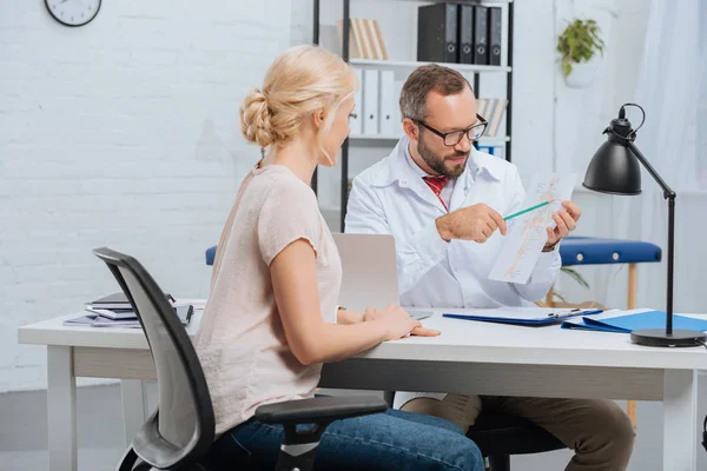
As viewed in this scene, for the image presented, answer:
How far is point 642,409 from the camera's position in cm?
443

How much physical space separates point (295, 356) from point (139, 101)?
3.16m

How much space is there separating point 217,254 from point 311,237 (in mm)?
233

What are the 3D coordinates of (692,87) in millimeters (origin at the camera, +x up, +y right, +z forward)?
(768, 1758, 5023)

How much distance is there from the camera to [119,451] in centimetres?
360

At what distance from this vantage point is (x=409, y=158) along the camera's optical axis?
2.79 m

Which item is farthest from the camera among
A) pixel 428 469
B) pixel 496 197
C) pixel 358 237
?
pixel 496 197

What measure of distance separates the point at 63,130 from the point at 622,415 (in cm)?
317

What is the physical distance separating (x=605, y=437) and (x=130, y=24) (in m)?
3.24

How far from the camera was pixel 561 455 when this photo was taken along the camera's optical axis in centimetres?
366

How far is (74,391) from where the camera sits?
215 cm

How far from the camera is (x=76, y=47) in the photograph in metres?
4.56

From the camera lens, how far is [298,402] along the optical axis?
156 centimetres

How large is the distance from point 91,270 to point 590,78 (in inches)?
114

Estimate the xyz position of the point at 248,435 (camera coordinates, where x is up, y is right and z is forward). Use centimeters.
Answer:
(-34, -18, 167)

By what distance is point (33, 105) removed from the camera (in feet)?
14.8

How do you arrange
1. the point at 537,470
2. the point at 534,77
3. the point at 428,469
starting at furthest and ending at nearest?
the point at 534,77 > the point at 537,470 > the point at 428,469

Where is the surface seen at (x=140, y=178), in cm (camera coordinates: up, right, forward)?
(28, -104, 471)

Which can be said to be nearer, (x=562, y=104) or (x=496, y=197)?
(x=496, y=197)

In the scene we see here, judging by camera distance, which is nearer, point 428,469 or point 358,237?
point 428,469

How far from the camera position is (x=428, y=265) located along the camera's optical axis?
2.58 m

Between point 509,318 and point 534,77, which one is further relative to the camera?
point 534,77

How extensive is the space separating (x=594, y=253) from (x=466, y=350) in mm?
2453
